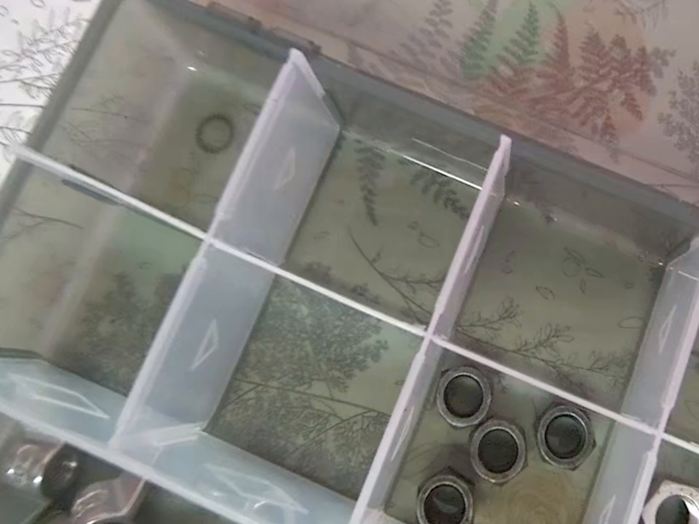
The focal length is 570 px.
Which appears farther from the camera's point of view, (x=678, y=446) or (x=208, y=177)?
(x=208, y=177)

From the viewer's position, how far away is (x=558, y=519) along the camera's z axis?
0.664ft

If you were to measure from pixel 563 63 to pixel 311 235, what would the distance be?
0.416 ft

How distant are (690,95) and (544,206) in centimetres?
8.0

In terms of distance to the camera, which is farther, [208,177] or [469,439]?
[208,177]

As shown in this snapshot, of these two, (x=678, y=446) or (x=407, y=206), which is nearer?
(x=678, y=446)

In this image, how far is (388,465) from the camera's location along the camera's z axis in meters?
0.188

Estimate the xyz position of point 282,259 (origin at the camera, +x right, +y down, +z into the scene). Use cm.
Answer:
(-2.4, -0.1, 24.4)

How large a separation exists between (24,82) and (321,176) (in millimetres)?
137

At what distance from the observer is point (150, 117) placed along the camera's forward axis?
0.872 ft

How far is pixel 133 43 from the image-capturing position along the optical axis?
0.242 meters

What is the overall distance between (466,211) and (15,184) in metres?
0.154

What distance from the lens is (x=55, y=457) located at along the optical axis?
23.8 centimetres

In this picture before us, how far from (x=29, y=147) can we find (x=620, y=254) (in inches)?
8.31

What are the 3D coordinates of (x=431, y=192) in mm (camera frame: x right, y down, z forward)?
(35, -27, 237)

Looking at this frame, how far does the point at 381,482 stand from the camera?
0.612ft

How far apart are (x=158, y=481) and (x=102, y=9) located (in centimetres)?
15.1

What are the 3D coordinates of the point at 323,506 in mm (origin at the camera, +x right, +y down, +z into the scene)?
(-6, 77, 201)

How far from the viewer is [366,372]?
0.231 meters

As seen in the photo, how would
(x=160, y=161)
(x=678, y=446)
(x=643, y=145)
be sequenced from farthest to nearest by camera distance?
(x=160, y=161) > (x=643, y=145) > (x=678, y=446)

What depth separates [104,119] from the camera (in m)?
0.244

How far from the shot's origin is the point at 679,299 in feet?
0.557

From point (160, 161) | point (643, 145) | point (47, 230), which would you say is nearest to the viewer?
point (643, 145)
